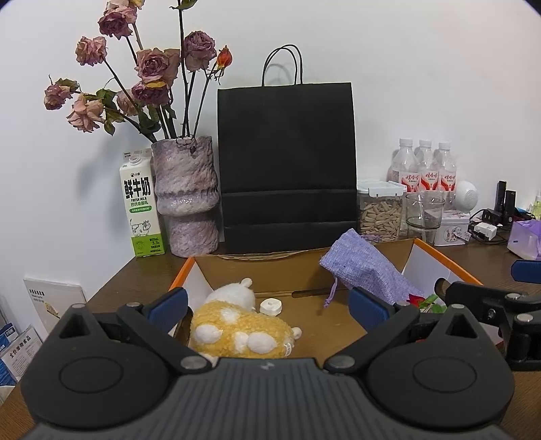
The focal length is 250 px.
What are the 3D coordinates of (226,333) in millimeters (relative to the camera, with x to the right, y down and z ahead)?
(-38, 98, 215)

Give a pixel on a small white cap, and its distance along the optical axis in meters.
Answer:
(270, 307), 0.313 meters

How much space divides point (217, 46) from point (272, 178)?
354mm

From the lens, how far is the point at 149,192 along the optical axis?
1.598ft

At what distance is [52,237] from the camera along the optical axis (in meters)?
0.631

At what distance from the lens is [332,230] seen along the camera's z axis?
1.561ft

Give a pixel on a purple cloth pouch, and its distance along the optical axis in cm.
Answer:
(365, 271), 27.3 cm

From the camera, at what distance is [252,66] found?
487 mm

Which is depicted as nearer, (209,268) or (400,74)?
(209,268)

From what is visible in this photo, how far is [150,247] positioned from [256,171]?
28.9cm

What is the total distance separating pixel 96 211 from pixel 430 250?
77.9cm

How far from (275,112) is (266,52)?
19.4cm

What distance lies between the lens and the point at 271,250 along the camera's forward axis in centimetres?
48.9

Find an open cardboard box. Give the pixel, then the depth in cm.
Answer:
(266,271), 34.2 cm

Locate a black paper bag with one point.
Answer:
[285, 162]

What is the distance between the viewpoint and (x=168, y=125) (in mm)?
426

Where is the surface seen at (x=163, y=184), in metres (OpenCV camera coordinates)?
(-0.200, -0.080, 0.449)

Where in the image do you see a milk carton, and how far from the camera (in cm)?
[141,210], 49.1 cm

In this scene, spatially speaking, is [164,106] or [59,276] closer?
[164,106]

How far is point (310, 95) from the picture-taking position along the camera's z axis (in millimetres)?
411

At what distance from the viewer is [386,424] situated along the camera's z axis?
1.40 inches

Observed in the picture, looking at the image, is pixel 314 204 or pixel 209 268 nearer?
pixel 209 268
